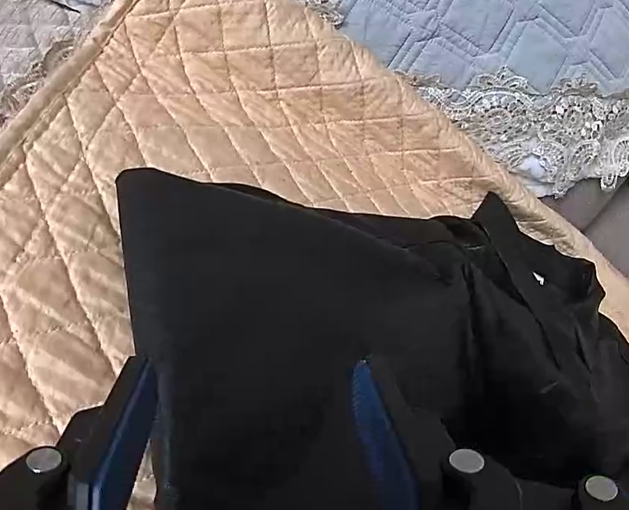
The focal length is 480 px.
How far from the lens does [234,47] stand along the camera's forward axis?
276 millimetres

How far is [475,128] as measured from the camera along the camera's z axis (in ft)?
1.209

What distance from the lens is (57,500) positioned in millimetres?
63

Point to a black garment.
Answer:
(297,332)

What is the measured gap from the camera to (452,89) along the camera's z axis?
1.143 feet

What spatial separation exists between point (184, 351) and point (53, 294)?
5.4 cm

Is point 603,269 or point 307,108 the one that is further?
point 603,269

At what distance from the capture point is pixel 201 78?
0.277 m

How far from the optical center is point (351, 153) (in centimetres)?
33.6

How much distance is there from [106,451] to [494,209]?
0.358 metres

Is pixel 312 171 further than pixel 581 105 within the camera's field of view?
No

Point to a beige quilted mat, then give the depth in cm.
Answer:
(181, 114), 25.2 cm

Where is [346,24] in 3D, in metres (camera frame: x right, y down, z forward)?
(0.027, -0.166, 0.318)

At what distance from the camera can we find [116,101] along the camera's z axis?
0.751 feet

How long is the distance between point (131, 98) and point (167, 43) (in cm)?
5.3

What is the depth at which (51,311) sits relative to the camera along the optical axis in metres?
0.152

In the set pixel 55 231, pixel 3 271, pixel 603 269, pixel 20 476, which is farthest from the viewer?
pixel 603 269

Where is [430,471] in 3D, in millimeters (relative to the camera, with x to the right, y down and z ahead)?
(21, 38, 77)

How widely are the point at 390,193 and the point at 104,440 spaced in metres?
0.295
